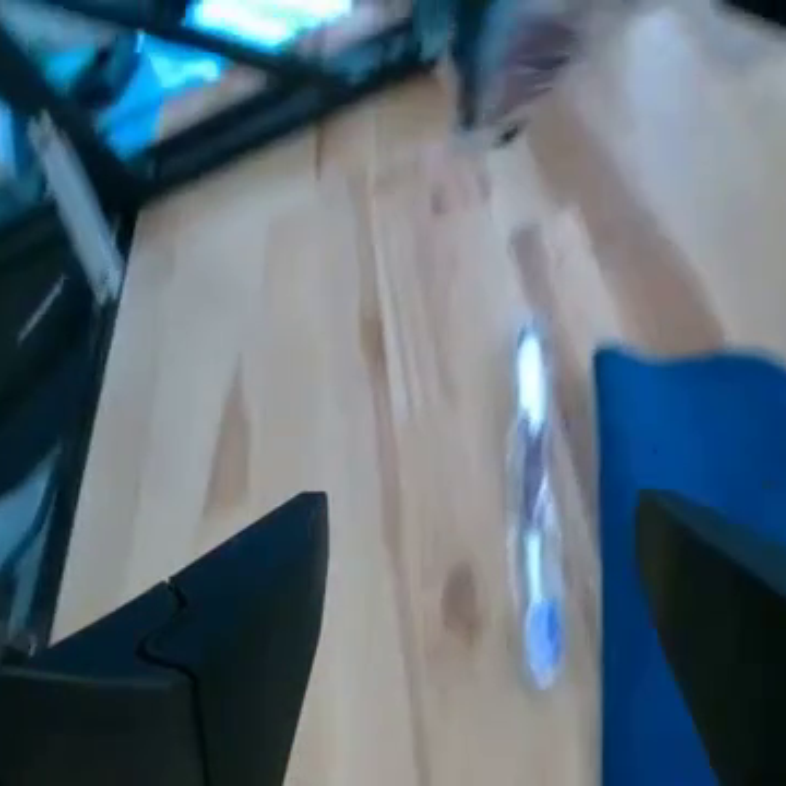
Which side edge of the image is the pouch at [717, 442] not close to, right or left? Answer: left
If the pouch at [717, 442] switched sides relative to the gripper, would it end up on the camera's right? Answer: no
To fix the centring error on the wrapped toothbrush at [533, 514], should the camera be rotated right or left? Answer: right
